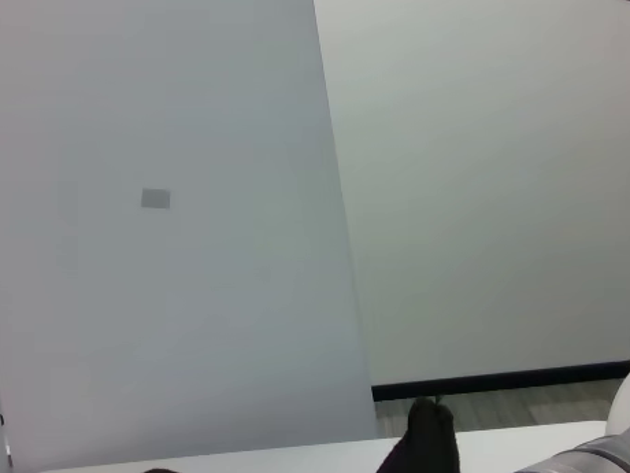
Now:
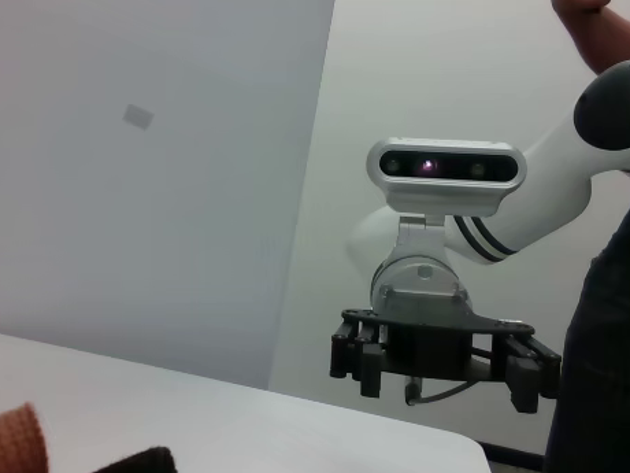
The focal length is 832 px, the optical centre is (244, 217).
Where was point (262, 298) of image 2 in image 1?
[342, 338]
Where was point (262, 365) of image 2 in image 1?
[364, 405]
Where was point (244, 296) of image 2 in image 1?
[323, 342]
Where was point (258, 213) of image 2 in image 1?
[309, 254]
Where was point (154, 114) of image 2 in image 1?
[171, 190]
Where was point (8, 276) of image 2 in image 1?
[79, 401]
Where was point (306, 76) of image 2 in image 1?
[312, 99]
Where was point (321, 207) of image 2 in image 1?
[342, 191]
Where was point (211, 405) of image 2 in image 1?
out of view
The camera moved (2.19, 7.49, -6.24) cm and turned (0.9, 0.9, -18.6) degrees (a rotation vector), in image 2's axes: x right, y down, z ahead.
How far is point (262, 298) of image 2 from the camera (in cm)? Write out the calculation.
In image 1: (342, 338)
Lens distortion: small
Corrected for the turn = (342, 338) rotated by (-0.9, -0.9, 18.6) degrees = (283, 374)
Disparity in y = 374 - 298 = 76 px
Pixels from centre = 374 - 217 = 157 px
Depth = (focal length * move down - pixels from centre * move ahead) / disparity = (832 * 7.49 - 157 * (-6.24)) / 76 = (6231.68 - (-979.68)) / 76 = 7211.36 / 76 = 94.9 cm
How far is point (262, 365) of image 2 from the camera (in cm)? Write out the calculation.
In image 1: (364, 405)
Lens distortion: small
Corrected for the turn = (364, 405) rotated by (-0.9, -0.9, 18.6) degrees = (283, 445)
Disparity in y = 445 - 365 = 80 px
Pixels from centre = 445 - 217 = 228 px
Depth = (focal length * move down - pixels from centre * move ahead) / disparity = (832 * 7.49 - 228 * (-6.24)) / 80 = (6231.68 - (-1422.72)) / 80 = 7654.4 / 80 = 95.7 cm
